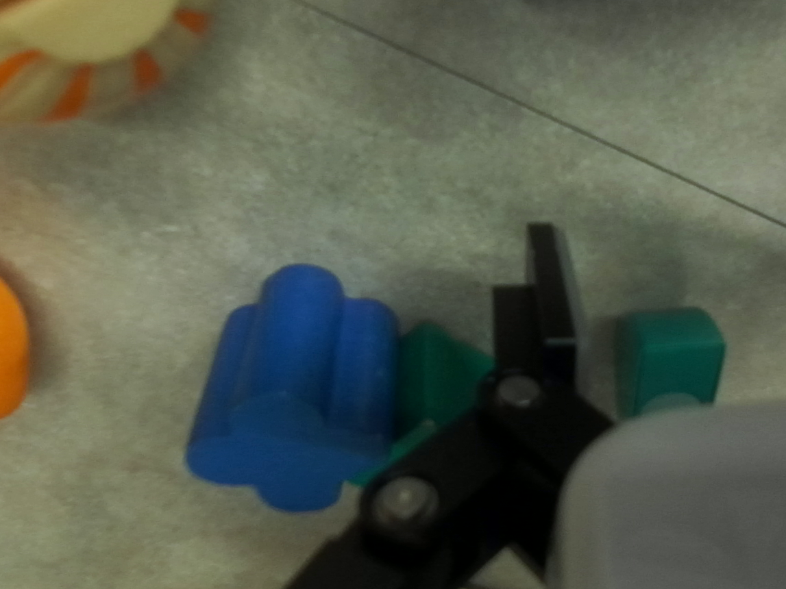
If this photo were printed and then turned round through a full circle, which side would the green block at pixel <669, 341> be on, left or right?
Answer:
right
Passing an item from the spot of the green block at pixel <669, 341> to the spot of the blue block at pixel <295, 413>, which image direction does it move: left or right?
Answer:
left
